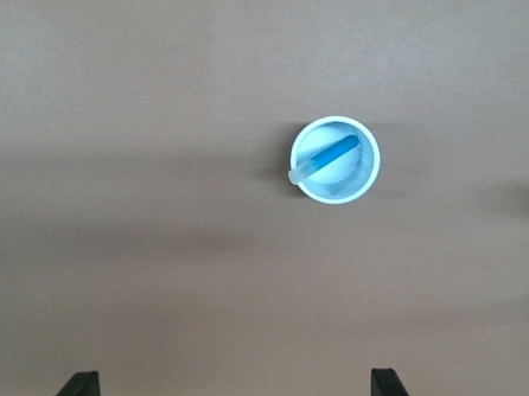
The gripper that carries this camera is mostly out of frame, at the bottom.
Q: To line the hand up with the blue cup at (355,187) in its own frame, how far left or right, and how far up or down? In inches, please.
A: 4.3 inches right, 1.8 inches up
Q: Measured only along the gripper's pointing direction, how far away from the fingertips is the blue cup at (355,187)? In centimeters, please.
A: 33.1 centimeters
